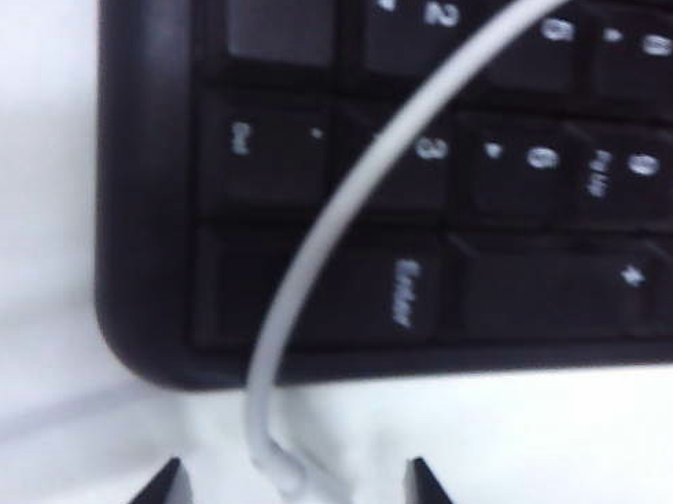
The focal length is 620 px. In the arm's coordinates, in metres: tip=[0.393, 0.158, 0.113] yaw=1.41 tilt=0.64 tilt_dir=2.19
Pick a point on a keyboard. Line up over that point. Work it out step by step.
Keyboard: pixel (588, 214)
Spot straight below the gripper: (283, 447)
Error right in the picture ≈ 0.051 m
Error up in the picture ≈ 0.038 m
Picture right, in the arm's axes = (cos(yaw), sin(yaw)) = (cos(1.41), sin(1.41)) = (0.160, 0.987)
Picture up, in the arm's axes = (-sin(yaw), cos(yaw)) = (-0.987, 0.160)
Move = error right × picture right + error up × picture up = 0.051 × (0.160, 0.987) + 0.038 × (-0.987, 0.160) = (-0.029, 0.056) m
Goal = tip + move = (0.393, 0.158) + (-0.029, 0.056) = (0.364, 0.214) m
Distance to move = √((-0.029)² + 0.056²) = 0.063 m
Lined up before moving (within 0.02 m)? 0.063 ≥ 0.02, so no
